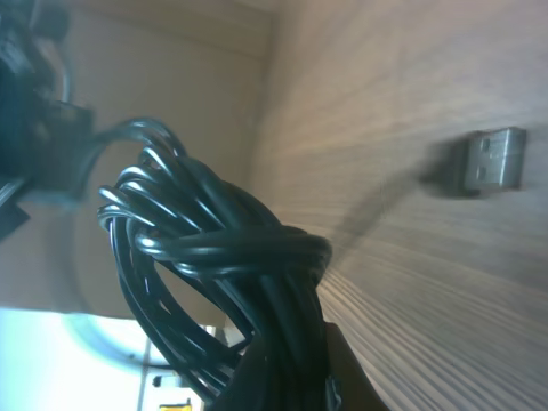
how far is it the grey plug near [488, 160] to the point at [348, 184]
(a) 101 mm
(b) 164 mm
(b)
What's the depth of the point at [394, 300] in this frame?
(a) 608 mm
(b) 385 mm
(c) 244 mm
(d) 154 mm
(c)
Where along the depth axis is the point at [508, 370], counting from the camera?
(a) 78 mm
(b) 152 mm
(b)
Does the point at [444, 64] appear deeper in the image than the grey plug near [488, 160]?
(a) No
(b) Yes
(b)
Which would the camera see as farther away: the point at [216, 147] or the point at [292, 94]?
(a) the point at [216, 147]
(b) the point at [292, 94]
(a)
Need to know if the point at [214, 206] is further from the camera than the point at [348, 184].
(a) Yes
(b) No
(b)
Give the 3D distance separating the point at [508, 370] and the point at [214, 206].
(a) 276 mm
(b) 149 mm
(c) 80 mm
(b)
